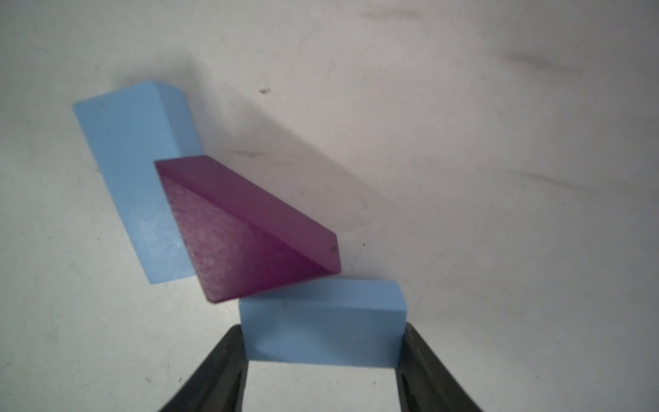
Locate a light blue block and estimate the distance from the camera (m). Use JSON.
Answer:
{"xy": [323, 321], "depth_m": 0.084}

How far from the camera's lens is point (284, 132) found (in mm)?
86

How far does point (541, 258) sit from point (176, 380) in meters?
0.174

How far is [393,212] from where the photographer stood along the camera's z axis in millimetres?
93

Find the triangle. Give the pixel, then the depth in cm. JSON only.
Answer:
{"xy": [246, 232], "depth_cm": 6.5}

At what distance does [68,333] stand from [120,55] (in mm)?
117

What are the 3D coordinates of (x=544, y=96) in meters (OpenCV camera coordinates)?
(0.080, -0.037, 0.083)

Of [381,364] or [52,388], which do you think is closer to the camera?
[381,364]

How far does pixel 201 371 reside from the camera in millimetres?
70

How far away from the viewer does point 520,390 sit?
111 mm

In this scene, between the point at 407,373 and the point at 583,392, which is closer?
the point at 407,373

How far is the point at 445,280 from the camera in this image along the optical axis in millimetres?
99

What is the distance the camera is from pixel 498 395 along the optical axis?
0.112 metres

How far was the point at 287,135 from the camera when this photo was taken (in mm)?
86

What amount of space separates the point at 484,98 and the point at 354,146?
0.161 ft

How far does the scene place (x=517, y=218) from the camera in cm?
9.3

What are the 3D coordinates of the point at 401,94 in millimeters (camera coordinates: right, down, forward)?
(28, -37, 83)

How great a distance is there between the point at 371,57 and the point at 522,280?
10.5 centimetres

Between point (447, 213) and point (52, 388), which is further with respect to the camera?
point (52, 388)
